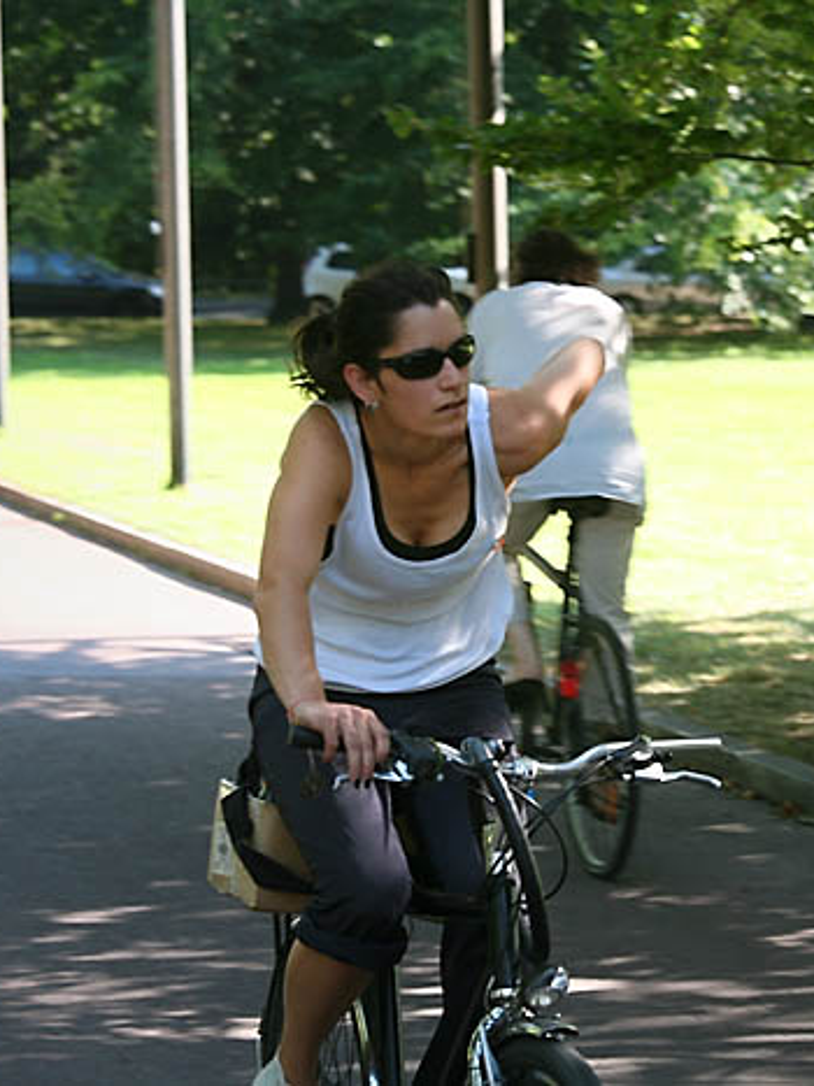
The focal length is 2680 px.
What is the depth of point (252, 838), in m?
4.45
